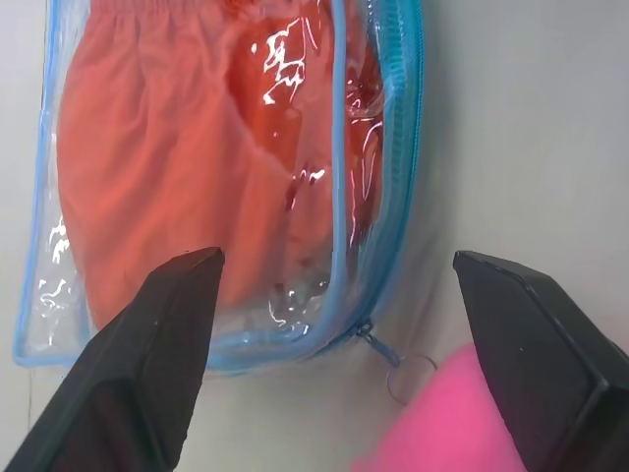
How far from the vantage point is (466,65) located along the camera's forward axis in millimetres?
134

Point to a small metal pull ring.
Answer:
(410, 376)

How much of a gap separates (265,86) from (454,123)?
0.214 ft

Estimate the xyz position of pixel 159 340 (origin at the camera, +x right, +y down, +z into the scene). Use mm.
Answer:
(-25, 17, 63)

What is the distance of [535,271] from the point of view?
0.077 meters

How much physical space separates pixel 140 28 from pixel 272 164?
0.090m

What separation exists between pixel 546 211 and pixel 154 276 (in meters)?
0.110

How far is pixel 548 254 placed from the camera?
0.368 feet

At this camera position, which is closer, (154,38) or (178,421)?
(178,421)

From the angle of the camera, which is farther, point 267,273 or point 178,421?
point 267,273

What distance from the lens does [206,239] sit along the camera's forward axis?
0.127 meters

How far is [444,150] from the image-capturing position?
0.438ft

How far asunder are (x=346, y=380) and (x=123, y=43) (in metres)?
0.159

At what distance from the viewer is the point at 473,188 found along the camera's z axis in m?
0.127

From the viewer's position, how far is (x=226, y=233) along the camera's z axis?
0.125m

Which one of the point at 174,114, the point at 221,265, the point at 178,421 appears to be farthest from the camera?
the point at 174,114

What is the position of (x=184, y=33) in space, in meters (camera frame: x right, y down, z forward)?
(-0.049, -0.076, 0.143)

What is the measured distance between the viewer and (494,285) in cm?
8.1
